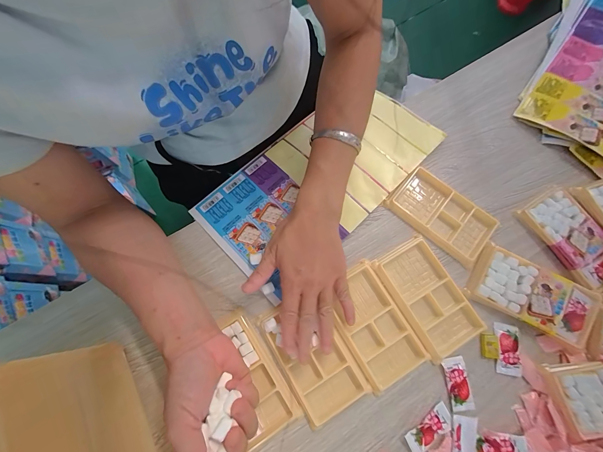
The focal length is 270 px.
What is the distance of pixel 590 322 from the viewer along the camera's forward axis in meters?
0.326

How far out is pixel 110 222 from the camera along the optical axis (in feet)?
1.005

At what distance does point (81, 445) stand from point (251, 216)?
0.861ft

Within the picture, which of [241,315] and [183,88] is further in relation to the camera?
[241,315]

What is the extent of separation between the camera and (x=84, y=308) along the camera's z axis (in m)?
0.347

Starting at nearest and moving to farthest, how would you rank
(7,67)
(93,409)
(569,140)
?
(7,67) < (93,409) < (569,140)

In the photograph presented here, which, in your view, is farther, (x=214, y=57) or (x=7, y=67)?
(x=214, y=57)

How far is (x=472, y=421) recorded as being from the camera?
0.304m

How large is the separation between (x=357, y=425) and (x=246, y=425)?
14.4cm

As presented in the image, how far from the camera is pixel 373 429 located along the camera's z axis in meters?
0.309

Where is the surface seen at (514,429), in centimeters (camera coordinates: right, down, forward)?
(24.6, 23.5, 31.1)

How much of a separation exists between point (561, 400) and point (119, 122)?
53.8 cm

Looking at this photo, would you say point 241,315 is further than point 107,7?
Yes

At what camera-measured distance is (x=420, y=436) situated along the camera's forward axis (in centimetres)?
29.9

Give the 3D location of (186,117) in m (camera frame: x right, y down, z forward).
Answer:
(-0.111, -0.105, 0.261)

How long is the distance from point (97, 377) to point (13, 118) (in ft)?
0.775

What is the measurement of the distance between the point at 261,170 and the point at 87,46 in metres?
0.220

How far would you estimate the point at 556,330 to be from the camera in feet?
1.050

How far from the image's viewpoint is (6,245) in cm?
62.7

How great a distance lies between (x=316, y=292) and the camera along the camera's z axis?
295 mm

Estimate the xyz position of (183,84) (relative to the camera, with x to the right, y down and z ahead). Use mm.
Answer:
(-109, -131, 250)

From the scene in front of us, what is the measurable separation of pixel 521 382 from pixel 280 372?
289 mm

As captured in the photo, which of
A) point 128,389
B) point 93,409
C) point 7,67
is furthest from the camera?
point 128,389
